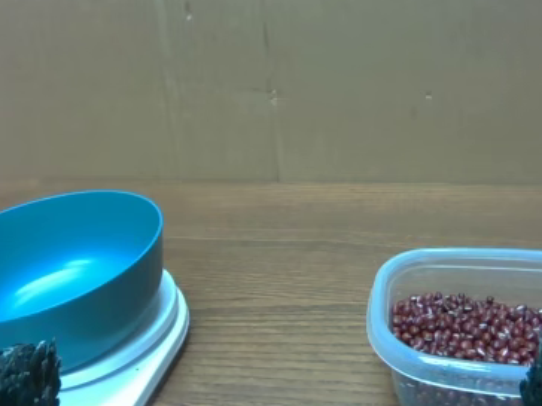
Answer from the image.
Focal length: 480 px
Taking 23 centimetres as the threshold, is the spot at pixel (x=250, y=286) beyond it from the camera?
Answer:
Yes.
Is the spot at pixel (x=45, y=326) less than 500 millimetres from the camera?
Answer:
Yes.
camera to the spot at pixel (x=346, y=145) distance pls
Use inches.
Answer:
24
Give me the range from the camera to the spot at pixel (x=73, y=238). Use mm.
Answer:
419
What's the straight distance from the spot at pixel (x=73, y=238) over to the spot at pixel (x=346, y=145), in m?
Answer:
0.35
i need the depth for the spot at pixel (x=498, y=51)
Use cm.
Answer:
52
